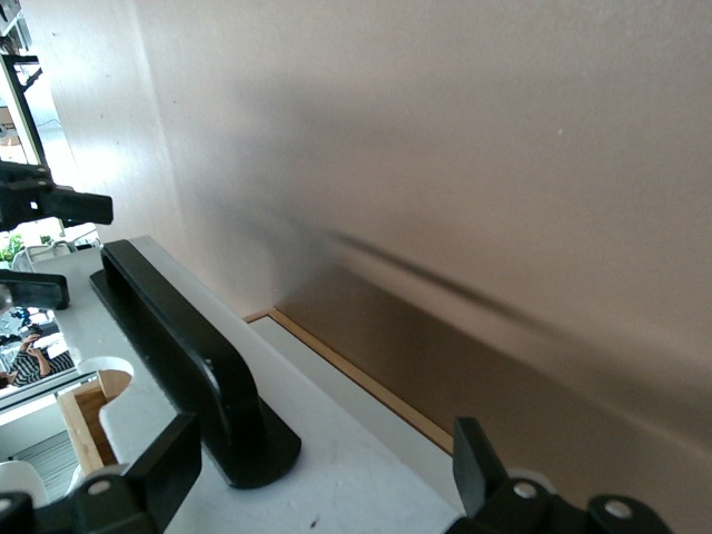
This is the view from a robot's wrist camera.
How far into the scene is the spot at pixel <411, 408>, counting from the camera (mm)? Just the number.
329
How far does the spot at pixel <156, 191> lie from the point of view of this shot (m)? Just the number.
0.672
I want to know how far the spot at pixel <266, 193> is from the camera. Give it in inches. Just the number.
15.7
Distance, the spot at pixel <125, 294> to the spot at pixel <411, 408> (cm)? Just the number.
21.4
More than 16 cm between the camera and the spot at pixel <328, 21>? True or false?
true
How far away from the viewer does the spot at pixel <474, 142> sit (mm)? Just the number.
213
